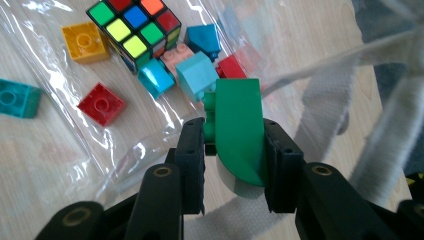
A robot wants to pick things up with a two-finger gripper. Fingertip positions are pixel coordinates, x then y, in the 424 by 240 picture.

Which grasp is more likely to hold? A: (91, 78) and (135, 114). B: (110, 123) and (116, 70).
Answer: A

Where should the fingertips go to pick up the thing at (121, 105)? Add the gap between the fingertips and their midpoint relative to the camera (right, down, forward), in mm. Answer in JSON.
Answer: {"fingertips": [[83, 89], [126, 122]], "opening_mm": 54, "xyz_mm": [-110, -14, 226]}

